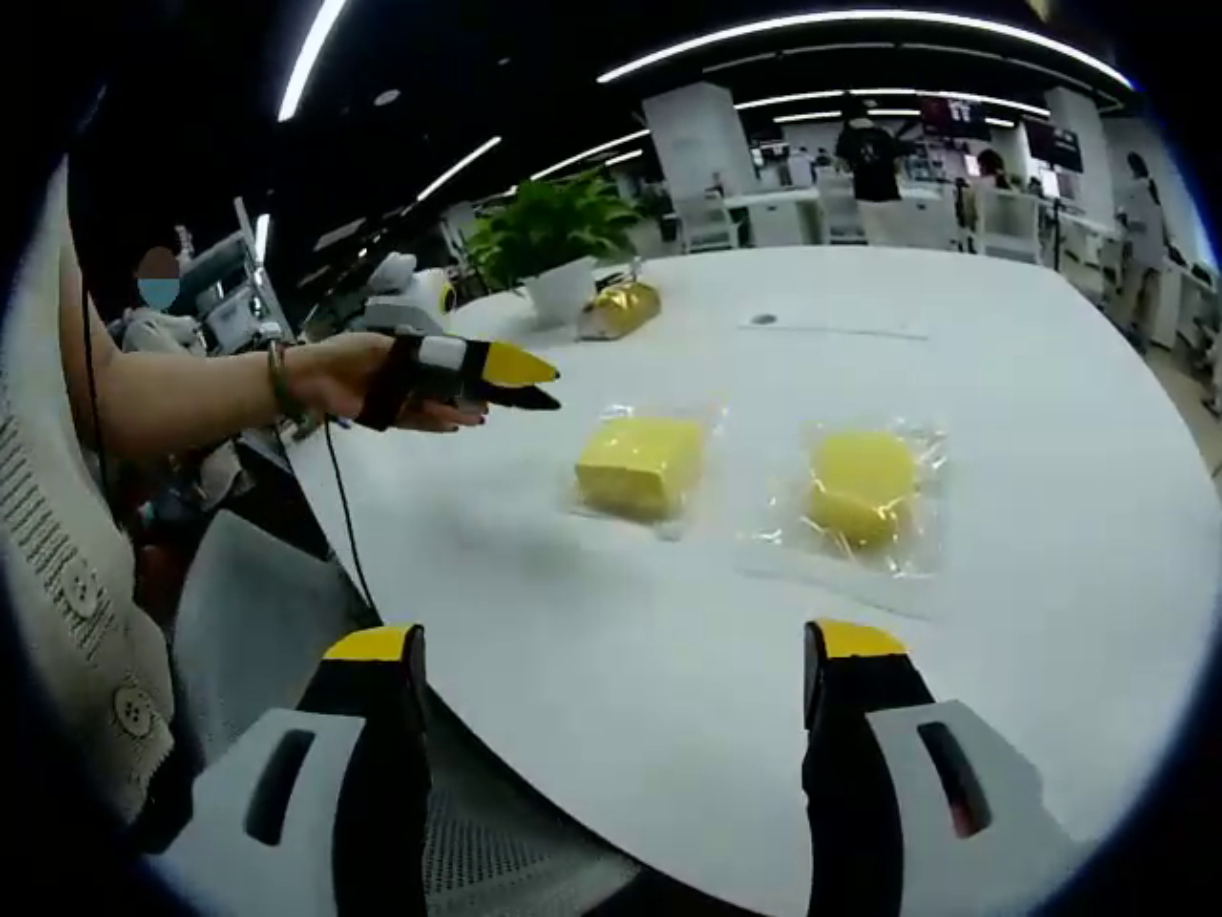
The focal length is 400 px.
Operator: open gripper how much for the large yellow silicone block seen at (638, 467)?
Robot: 9.7 cm
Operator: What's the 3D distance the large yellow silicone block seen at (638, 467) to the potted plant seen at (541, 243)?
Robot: 61.5 cm
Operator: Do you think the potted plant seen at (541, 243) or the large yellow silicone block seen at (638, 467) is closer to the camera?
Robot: the large yellow silicone block
